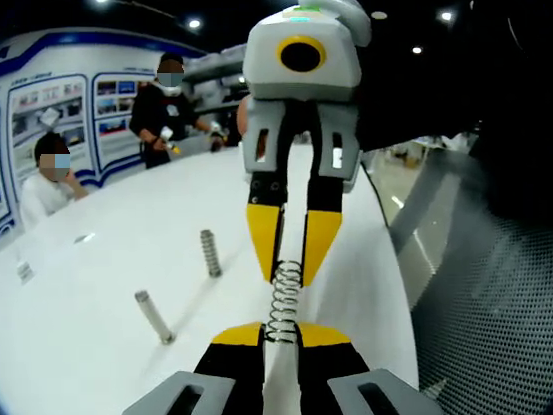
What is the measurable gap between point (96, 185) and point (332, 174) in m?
2.43

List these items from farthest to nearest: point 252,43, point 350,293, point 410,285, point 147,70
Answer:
point 147,70, point 410,285, point 350,293, point 252,43

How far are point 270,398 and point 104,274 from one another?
0.28 metres

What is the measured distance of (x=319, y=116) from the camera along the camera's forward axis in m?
0.14

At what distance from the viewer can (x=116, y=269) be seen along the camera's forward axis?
0.777ft

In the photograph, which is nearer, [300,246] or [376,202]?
[300,246]

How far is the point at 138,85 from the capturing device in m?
1.86

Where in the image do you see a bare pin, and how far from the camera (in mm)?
[154, 316], 130 mm

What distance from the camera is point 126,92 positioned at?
172.5 centimetres

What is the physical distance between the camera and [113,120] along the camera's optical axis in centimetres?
167.1

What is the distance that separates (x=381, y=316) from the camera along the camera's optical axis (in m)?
0.16

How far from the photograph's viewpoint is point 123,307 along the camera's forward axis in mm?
174

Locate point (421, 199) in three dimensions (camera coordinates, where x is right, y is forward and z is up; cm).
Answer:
(21.7, 26.5, 1.6)

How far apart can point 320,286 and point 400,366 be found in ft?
0.40

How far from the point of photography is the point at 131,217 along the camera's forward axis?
16.42 inches

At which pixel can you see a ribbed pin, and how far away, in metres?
(212, 254), 0.226 metres

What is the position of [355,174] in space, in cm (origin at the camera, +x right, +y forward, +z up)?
(5.0, 12.8, 2.2)

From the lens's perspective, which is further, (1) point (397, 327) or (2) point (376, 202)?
(2) point (376, 202)

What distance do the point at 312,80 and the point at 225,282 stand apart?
21.3 centimetres
